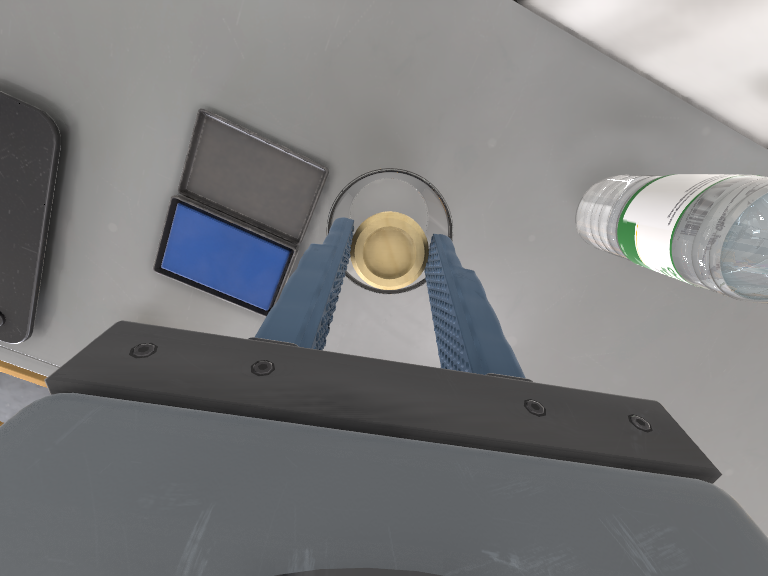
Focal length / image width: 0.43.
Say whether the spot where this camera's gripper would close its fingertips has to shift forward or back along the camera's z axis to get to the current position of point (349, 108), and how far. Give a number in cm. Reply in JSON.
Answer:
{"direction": "forward", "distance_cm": 7.1}

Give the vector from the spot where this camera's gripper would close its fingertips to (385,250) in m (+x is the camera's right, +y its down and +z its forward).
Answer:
(-0.003, 0.003, -0.002)

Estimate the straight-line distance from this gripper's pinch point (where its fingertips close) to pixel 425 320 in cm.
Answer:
14.6

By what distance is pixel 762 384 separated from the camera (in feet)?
1.171

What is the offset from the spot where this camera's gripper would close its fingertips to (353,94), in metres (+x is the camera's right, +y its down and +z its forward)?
(-0.028, -0.128, 0.068)

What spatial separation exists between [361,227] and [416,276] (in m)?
0.043

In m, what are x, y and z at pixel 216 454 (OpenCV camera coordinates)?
(-0.026, 0.026, 0.053)

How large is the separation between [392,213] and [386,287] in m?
0.044

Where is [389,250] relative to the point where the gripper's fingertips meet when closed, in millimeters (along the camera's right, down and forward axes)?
(-1, 3, -2)

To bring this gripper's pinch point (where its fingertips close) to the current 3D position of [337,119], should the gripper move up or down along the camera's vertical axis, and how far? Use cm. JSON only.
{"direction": "up", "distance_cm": 11.1}

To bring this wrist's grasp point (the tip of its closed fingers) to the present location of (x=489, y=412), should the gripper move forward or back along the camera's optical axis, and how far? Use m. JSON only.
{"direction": "back", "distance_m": 0.135}

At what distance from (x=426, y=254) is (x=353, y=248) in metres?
0.043

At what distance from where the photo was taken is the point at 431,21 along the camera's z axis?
0.259 m

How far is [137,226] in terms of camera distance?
309 millimetres

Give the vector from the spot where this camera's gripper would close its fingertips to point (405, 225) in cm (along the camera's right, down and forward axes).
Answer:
(0.8, -1.0, -1.1)

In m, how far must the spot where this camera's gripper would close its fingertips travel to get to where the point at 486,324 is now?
0.098

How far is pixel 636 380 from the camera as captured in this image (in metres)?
0.356

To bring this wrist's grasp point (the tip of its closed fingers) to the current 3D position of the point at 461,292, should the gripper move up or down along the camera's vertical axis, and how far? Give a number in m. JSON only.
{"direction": "down", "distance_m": 0.027}

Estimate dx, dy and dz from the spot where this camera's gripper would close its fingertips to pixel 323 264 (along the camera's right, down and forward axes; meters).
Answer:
(-0.028, 0.016, -0.066)

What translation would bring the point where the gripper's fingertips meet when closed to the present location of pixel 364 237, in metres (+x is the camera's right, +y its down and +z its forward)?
(-0.015, -0.003, -0.009)
